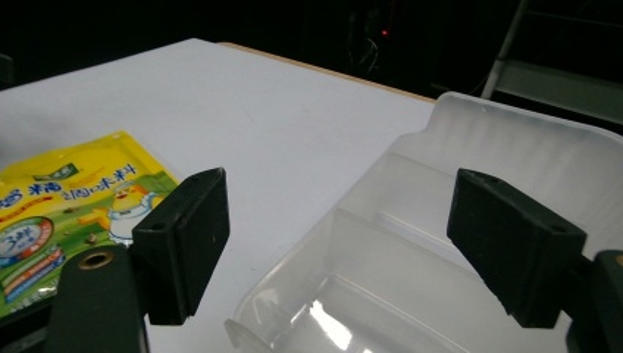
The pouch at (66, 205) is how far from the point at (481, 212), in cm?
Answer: 29.8
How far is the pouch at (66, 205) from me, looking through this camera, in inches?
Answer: 10.1
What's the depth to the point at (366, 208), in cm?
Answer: 24.5
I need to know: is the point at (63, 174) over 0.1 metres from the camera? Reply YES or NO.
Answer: YES
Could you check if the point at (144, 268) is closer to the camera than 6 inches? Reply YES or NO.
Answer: YES
